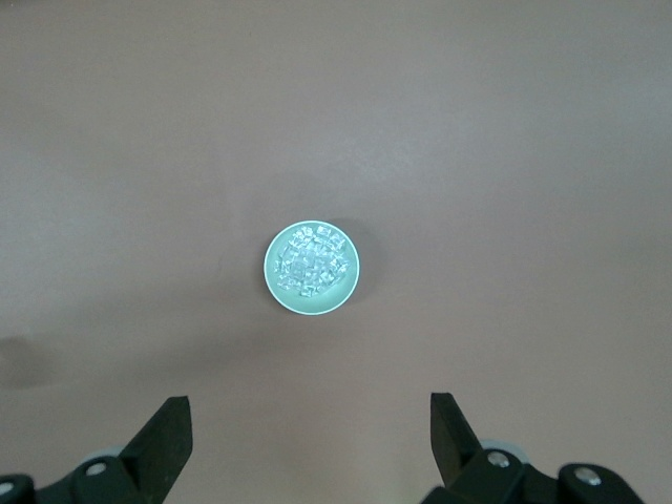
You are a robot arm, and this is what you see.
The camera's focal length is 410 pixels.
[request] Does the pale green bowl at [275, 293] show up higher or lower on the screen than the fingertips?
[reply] Higher
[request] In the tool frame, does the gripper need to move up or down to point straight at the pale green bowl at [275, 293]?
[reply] Down
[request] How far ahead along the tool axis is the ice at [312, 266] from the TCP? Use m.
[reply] 0.438 m
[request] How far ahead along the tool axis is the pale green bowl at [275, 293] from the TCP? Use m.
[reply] 0.419 m
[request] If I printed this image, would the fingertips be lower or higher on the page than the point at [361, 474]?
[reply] Higher
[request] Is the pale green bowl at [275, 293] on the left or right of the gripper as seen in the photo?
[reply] Left
